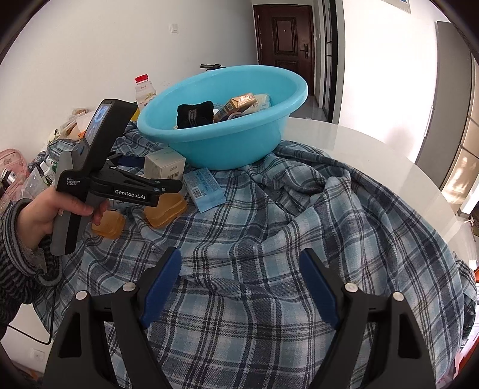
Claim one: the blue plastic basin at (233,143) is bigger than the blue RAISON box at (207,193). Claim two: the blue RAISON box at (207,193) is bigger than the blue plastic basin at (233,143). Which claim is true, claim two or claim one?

Claim one

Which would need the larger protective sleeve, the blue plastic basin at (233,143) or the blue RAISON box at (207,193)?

The blue plastic basin

